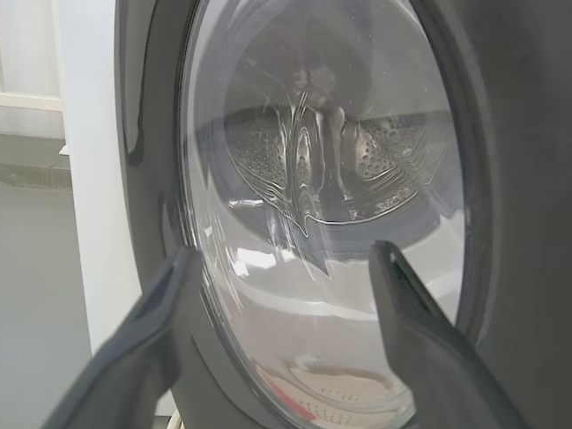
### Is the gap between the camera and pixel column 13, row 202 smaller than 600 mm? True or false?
false

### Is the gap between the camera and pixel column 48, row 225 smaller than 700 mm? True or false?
false

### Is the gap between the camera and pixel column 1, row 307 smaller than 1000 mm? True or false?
true

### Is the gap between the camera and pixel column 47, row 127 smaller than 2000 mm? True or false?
true

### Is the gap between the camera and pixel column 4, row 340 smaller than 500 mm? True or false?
false

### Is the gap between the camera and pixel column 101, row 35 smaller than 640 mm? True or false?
true

